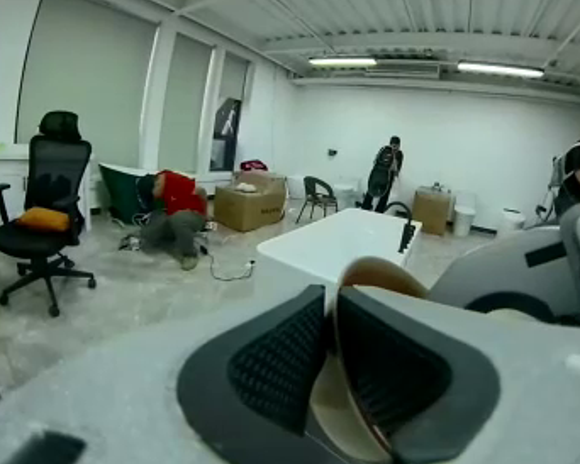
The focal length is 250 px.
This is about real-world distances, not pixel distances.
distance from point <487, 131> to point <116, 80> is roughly 18.9 feet
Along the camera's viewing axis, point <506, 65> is 7.0 feet out.
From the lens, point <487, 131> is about 11.1 feet away.
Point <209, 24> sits 9.4 feet from the camera.
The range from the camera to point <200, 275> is 7.1 feet.
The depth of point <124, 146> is 9.9 feet.
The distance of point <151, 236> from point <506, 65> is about 15.3 feet.
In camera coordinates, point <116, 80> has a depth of 8.4 feet.
